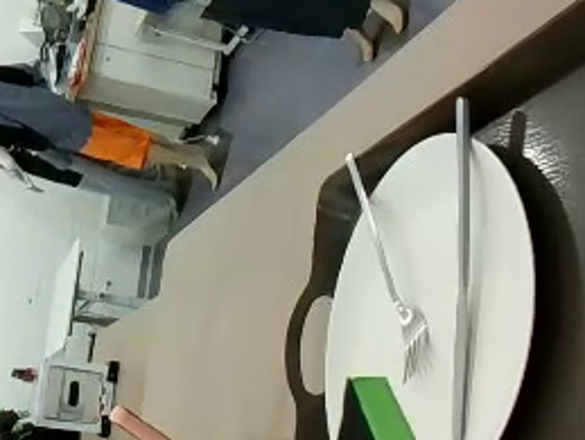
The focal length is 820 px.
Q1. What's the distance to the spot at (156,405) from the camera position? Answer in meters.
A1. around 1.240 meters

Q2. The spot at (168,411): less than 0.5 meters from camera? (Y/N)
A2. N

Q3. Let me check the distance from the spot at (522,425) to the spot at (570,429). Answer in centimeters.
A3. around 4.2 centimeters

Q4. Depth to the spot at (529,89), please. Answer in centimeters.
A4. around 50.2 centimeters

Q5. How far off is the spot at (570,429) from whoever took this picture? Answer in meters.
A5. around 0.416 meters

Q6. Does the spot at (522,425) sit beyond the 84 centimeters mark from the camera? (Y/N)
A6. N

